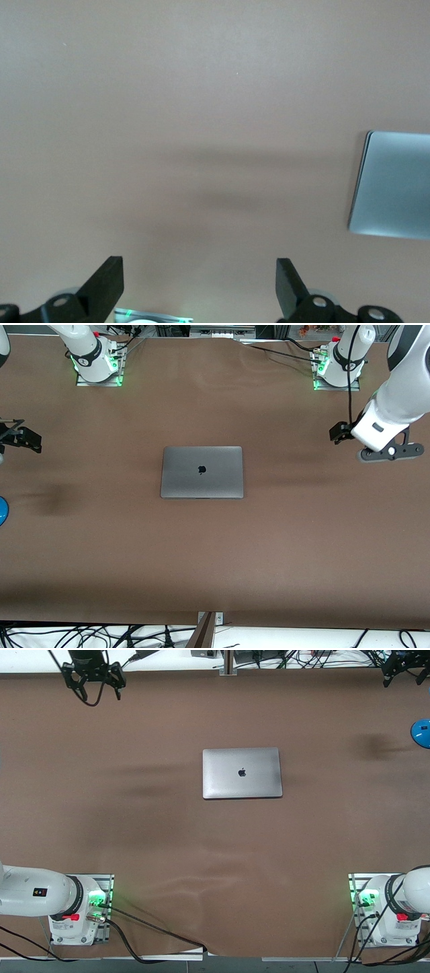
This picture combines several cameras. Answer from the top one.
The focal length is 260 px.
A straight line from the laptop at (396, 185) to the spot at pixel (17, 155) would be 30.5 inches long.
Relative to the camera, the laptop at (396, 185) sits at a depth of 19.5 inches.
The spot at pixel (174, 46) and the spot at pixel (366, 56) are 13.3 inches apart.
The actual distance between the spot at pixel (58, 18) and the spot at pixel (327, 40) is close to 19.1 inches.
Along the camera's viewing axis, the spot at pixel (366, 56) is 17.7 inches out.
